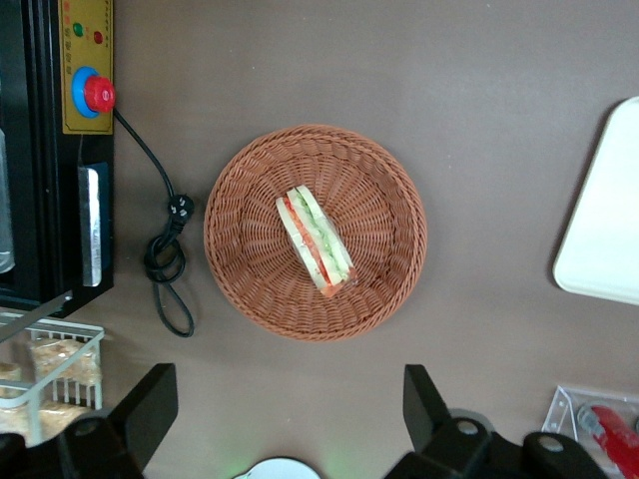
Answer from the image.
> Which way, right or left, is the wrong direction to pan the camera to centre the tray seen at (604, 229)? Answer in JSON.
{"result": "left"}
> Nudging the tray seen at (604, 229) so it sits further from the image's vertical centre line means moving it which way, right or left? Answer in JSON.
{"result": "right"}
